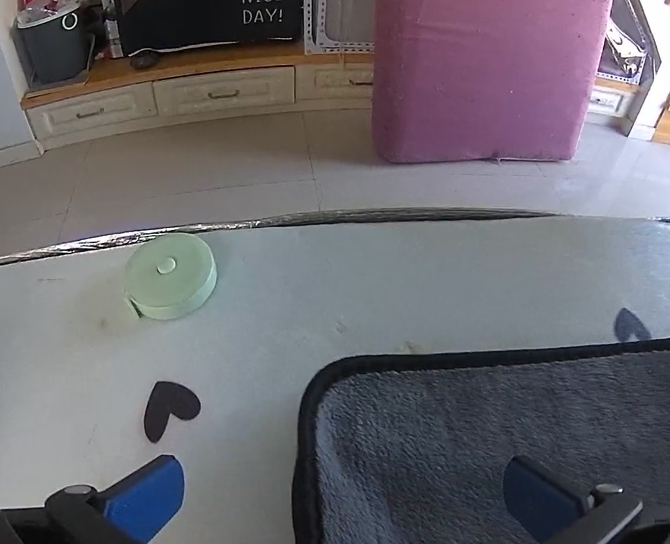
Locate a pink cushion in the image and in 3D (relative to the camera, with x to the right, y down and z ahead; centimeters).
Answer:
[482,48], at (42.1, -67.0, 127.8)

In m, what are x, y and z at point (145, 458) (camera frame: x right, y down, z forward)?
(-0.084, 0.079, 0.191)

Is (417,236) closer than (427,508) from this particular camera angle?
No

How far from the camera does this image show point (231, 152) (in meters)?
1.54

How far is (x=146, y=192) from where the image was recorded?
141.5 centimetres

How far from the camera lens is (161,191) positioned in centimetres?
141.8

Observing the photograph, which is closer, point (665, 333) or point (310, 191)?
point (665, 333)

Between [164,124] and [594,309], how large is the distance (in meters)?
1.65

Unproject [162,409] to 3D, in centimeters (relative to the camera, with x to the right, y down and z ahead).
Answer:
(-7.9, 6.1, 20.6)

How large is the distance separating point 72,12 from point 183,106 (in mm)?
552

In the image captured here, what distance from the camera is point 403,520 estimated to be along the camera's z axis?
0.17 m

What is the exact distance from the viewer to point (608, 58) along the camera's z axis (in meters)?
1.59

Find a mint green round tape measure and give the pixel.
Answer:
[169,277]

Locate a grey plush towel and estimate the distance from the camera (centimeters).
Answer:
(554, 445), 19.1 centimeters

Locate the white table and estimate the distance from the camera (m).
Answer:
(19,354), 0.221 m

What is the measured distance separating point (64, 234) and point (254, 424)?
53.87 inches

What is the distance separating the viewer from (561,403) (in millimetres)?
206

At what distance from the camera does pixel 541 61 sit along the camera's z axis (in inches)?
52.46

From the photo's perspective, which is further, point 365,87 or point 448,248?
point 365,87

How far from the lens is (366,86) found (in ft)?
5.35

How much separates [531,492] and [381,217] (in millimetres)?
203
